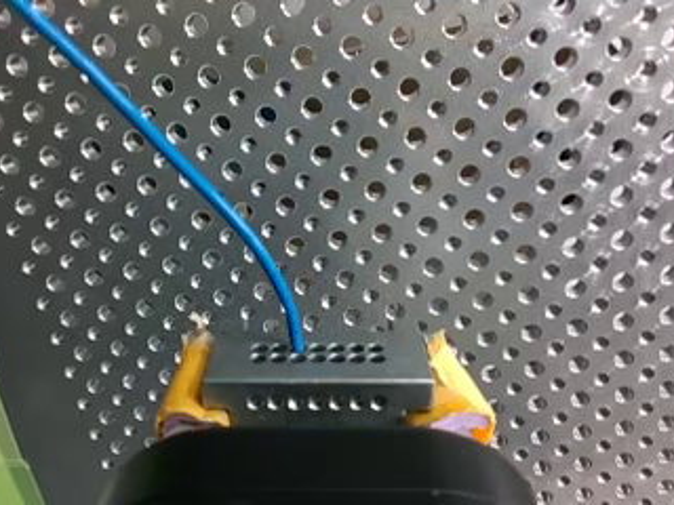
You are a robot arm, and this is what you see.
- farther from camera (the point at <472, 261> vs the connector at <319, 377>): The point at <472, 261>
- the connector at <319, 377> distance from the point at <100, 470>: 28.9 centimetres
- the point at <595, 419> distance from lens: 31.8 centimetres
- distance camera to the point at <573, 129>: 26.5 centimetres
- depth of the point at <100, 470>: 34.8 centimetres
